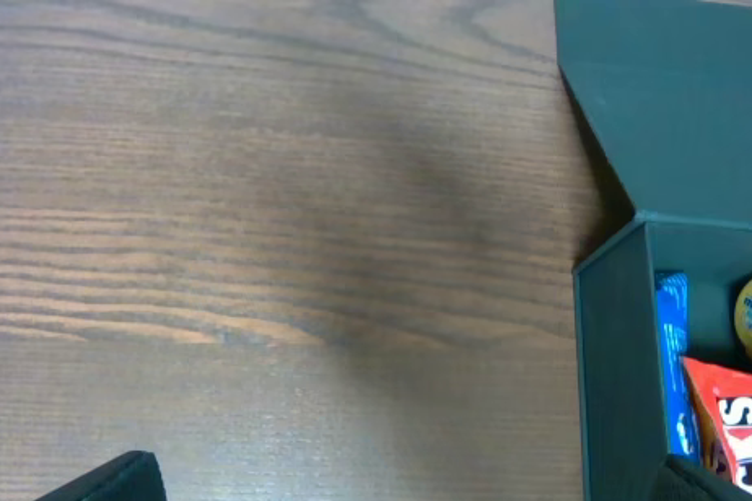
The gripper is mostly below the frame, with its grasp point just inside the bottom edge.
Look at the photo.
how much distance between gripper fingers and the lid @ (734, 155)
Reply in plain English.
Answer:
Looks like 13.0 inches.
